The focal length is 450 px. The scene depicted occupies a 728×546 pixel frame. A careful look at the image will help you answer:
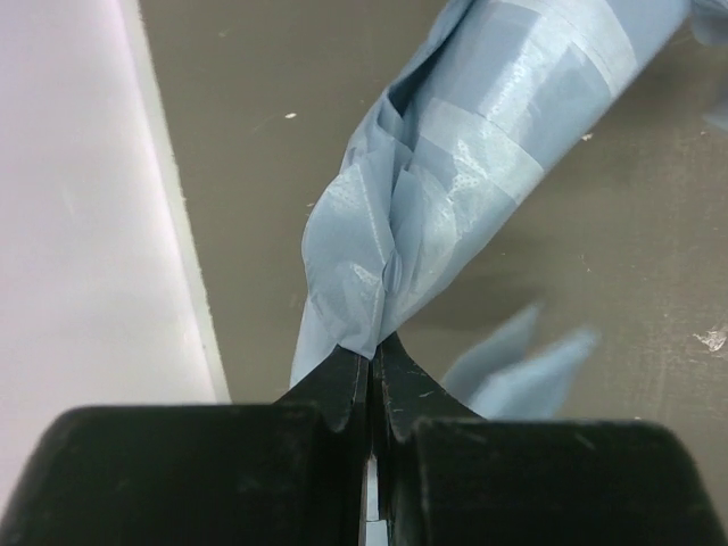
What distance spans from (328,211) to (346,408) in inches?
2.22

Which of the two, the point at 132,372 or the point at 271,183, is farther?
the point at 132,372

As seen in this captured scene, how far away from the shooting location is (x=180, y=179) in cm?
36.2

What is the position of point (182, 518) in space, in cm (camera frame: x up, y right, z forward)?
(-1.6, -1.3, 2.9)

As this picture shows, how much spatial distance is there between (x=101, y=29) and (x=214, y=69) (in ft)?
0.337

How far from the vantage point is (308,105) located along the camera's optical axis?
0.297 meters

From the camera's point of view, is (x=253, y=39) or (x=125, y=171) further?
(x=125, y=171)

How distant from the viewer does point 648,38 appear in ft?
0.413

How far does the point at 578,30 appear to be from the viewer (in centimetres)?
11.9

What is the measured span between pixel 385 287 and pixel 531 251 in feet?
0.590

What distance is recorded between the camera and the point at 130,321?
357mm

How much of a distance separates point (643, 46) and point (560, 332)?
18.0 cm

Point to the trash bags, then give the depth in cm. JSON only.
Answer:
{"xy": [454, 192], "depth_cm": 12.3}

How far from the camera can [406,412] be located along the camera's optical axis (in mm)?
75

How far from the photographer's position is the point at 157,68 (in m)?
0.341

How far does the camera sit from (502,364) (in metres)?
0.291

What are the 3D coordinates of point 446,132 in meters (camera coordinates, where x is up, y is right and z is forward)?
(0.040, 0.022, 0.127)

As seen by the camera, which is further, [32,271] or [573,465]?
[32,271]
